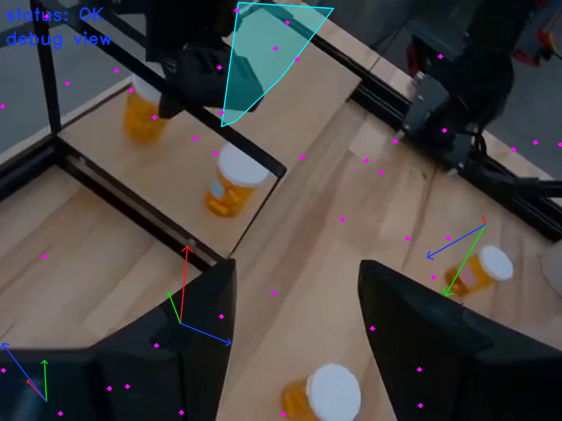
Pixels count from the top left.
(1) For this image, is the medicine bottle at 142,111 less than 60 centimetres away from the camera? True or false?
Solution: True.
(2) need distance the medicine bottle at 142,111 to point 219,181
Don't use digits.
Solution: Ten centimetres.
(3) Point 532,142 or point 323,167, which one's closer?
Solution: Point 323,167.
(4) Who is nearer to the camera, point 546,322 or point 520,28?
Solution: Point 520,28.
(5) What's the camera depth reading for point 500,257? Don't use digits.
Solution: Forty-seven centimetres.
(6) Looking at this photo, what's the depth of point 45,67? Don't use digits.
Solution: Twenty-eight centimetres.
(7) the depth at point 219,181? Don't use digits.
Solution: Thirty-three centimetres.
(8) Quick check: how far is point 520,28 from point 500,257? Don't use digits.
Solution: Twenty-eight centimetres.
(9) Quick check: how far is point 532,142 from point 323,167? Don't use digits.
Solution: Two hundred eighty-seven centimetres.
